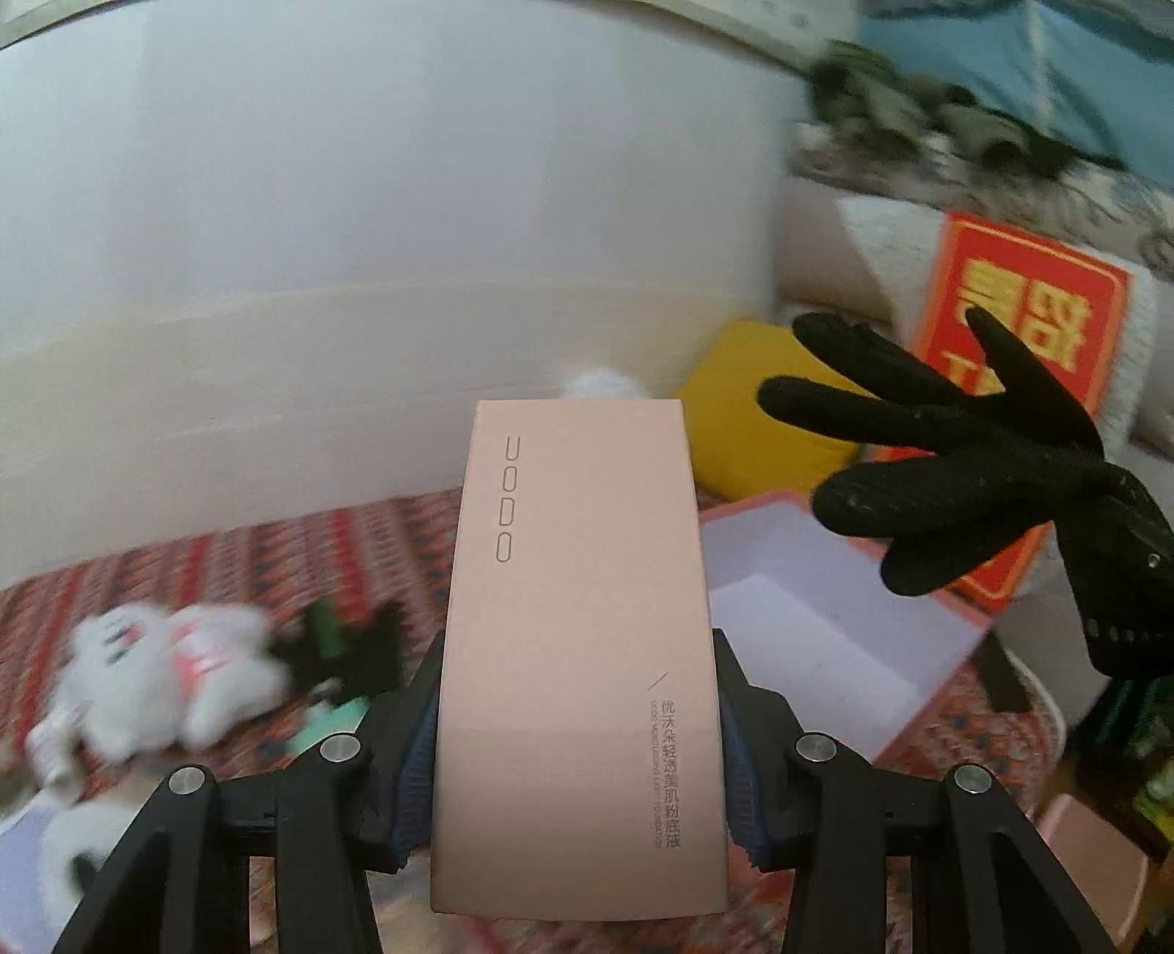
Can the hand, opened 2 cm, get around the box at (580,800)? no
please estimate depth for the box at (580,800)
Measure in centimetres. about 7.5 cm
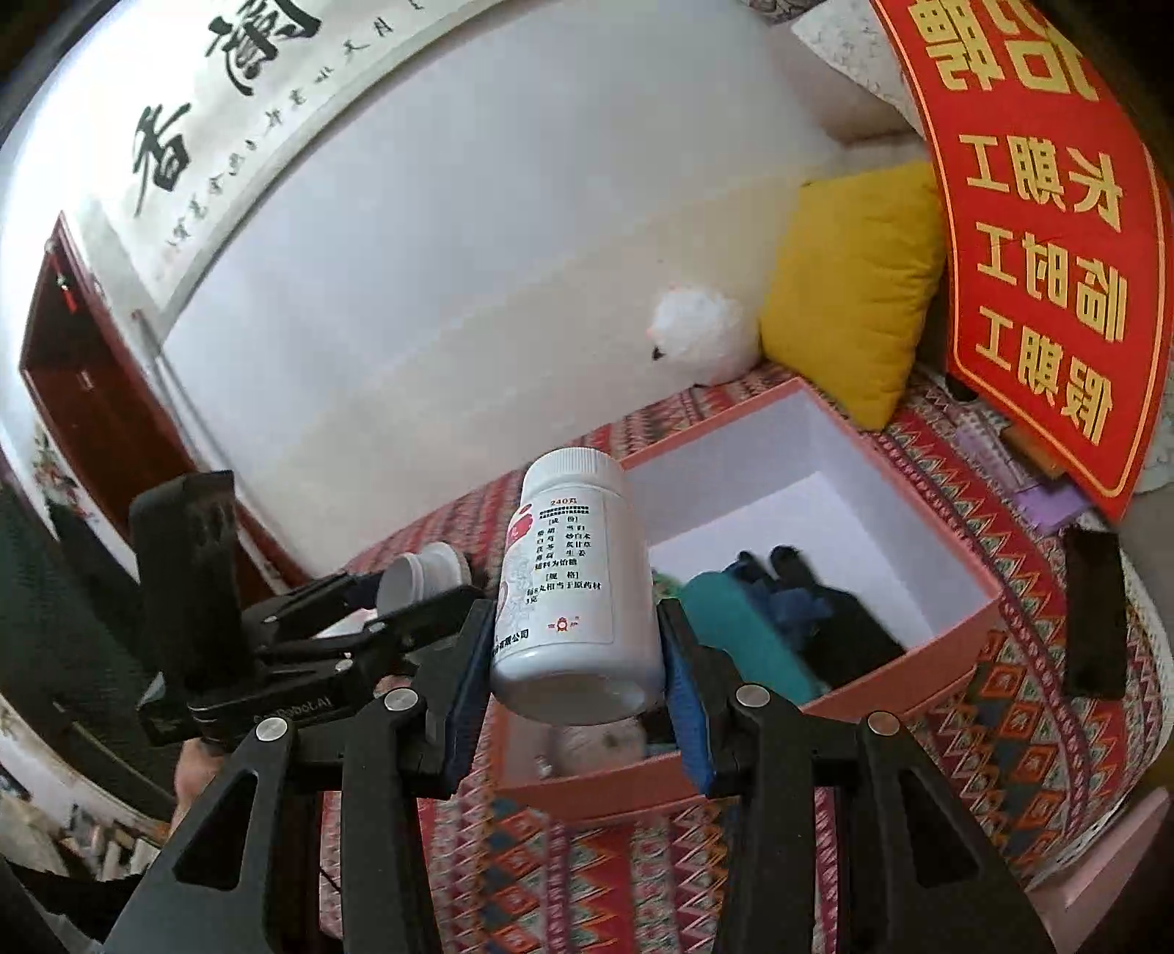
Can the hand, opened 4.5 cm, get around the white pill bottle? yes
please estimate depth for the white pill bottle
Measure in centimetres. about 8.5 cm
